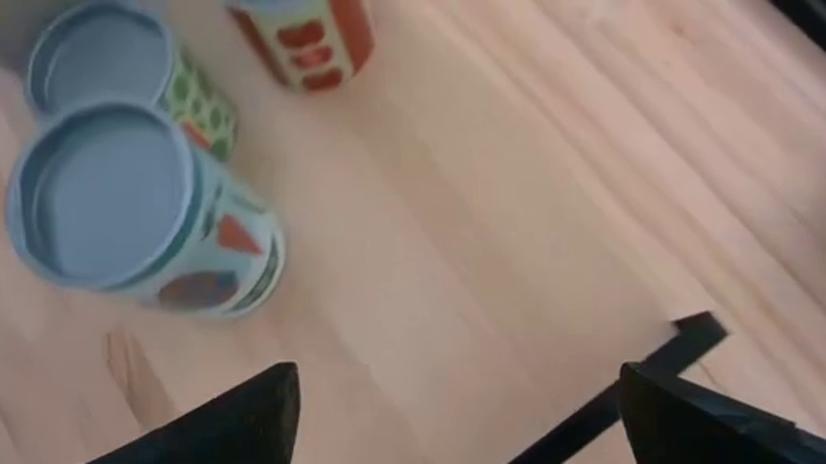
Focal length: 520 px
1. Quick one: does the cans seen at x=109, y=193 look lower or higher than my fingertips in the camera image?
higher
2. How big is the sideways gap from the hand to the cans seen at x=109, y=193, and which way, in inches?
left by 4.4 inches
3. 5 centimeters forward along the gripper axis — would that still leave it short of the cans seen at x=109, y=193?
yes
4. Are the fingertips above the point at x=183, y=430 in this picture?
yes
